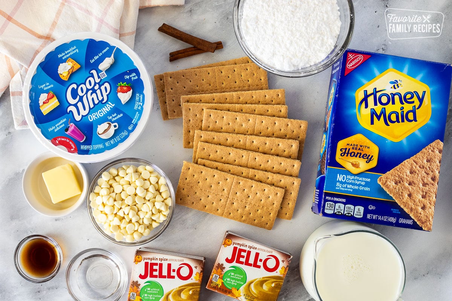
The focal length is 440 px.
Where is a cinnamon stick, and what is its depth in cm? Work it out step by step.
Position in the image: (187, 38)
Edge pixels: (159, 27), (214, 49)
Size in pixels = sqrt((214 - 159)^2 + (49 - 27)^2) = 59 px
Real size ≈ 7.3 cm
Depth = focal length * real size / size in pixels = 440 * 7.3 / 59 = 54.4 cm
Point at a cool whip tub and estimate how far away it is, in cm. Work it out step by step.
Position in the image: (87, 97)
Edge pixels: (86, 161), (88, 32)
Size in pixels = sqrt((88 - 86)^2 + (161 - 32)^2) = 129 px
Real size ≈ 14.2 cm
Depth = focal length * real size / size in pixels = 440 * 14.2 / 129 = 48.4 cm
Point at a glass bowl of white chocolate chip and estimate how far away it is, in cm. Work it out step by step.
Position in the image: (131, 201)
Edge pixels: (120, 243), (141, 160)
Size in pixels = sqrt((141 - 120)^2 + (243 - 160)^2) = 86 px
Real size ≈ 9.8 cm
Depth = focal length * real size / size in pixels = 440 * 9.8 / 86 = 50.1 cm
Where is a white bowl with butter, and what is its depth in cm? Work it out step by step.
Position in the image: (42, 189)
Edge pixels: (25, 171), (83, 201)
Size in pixels = sqrt((83 - 25)^2 + (201 - 171)^2) = 65 px
Real size ≈ 7.6 cm
Depth = focal length * real size / size in pixels = 440 * 7.6 / 65 = 51.4 cm
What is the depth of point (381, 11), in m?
0.542
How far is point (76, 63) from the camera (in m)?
0.485
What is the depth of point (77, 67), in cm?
48.4
